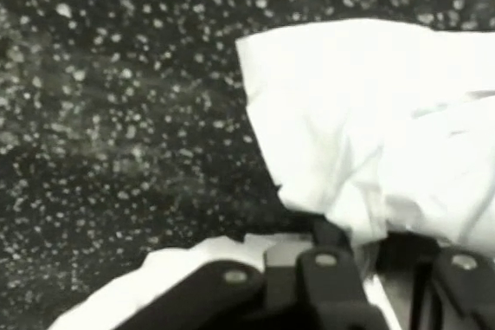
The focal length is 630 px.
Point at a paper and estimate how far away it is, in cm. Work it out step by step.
Location: (422, 125)
Edge pixels: (436, 237), (458, 33)
Size in pixels = √((458 - 436)² + (237 - 33)²) = 205 px
True size ≈ 4.6 cm
Distance = focal length · true size / size in pixels = 630 · 4.6 / 205 = 14.1 cm
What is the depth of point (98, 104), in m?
0.159
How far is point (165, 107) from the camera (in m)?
0.158
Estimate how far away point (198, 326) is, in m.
0.105
